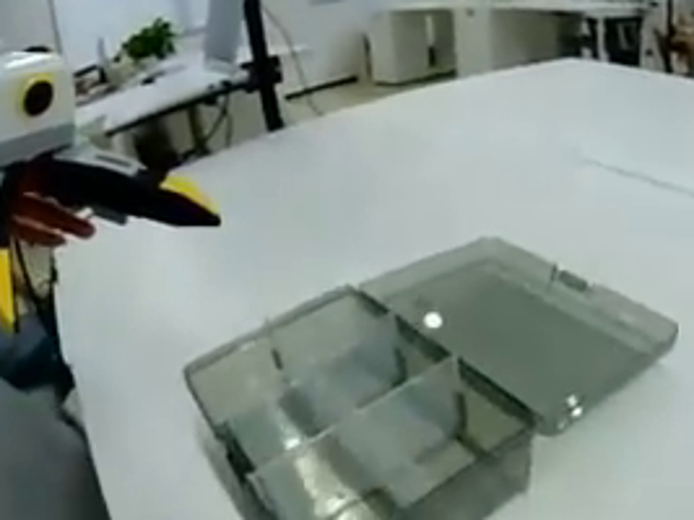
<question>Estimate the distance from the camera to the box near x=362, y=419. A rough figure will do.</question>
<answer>23 centimeters</answer>
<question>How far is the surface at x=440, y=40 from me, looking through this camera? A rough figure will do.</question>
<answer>476 centimeters</answer>
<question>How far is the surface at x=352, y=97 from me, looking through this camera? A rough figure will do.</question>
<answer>464 centimeters</answer>
